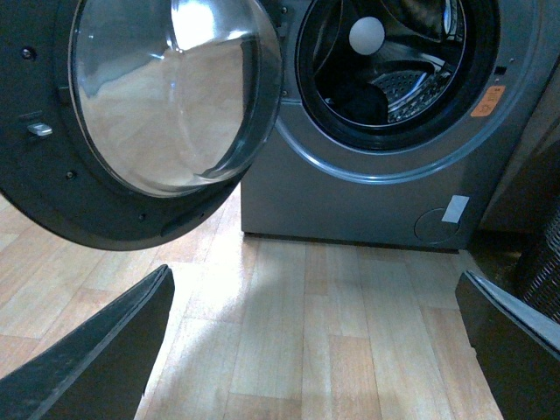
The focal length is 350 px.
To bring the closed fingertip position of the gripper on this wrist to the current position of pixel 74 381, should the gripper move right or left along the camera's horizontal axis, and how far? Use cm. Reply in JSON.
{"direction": "left", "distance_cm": 4.6}

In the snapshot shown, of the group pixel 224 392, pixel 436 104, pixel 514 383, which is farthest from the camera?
pixel 436 104

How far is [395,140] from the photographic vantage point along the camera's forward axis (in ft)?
2.65

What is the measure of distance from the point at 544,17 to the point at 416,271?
59.1cm

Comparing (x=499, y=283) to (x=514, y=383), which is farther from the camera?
(x=499, y=283)

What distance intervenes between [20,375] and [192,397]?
61.6 centimetres

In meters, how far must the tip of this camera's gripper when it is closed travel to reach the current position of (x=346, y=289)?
0.76

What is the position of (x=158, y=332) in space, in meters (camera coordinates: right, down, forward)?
(-0.032, 0.031, 0.091)

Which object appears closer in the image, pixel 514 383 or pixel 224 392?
pixel 514 383

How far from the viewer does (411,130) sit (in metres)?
0.80

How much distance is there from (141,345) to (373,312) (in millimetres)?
765

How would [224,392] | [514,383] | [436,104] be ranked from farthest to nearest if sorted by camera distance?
[436,104], [224,392], [514,383]

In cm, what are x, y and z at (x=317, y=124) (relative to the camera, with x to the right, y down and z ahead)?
(8.5, -20.5, 79.0)

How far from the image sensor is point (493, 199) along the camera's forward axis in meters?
0.89

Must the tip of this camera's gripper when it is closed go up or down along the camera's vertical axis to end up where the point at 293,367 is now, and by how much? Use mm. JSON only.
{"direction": "down", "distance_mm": 269}

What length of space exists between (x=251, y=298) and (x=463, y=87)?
0.65 meters

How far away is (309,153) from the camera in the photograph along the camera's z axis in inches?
32.27

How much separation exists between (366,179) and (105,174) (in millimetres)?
636

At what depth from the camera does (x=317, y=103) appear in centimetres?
77.7

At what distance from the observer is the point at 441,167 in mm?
812

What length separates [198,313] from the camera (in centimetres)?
74.8

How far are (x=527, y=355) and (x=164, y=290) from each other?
0.09m

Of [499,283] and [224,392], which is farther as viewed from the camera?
[499,283]

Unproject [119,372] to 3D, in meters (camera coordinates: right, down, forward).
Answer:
(-0.034, 0.034, 0.074)

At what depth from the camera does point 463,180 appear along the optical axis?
84.2cm

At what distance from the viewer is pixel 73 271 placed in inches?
32.24

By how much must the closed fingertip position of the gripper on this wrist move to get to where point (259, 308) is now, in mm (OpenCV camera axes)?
(-55, 186, 667)
